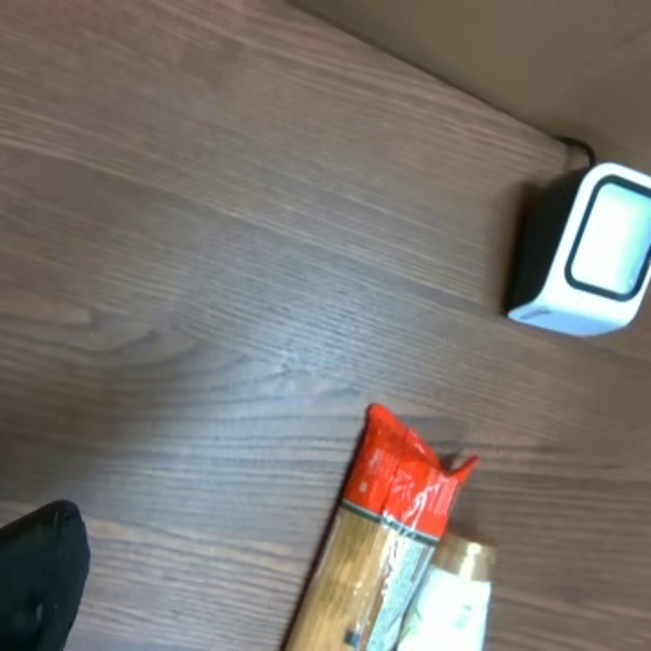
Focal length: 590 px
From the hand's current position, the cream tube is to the right.
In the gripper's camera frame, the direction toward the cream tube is down.
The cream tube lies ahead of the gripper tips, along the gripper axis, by 20.1 cm.
